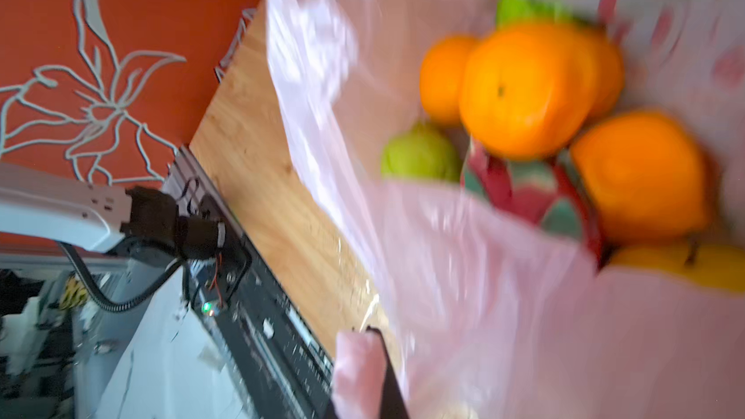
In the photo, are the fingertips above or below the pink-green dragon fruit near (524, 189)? below
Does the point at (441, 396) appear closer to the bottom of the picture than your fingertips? yes
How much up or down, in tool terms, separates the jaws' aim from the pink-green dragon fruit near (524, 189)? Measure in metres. up by 0.004
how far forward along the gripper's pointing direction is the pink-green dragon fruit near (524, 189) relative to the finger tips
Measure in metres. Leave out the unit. 0.093
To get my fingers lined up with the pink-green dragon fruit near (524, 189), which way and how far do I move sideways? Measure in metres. right by 0.092
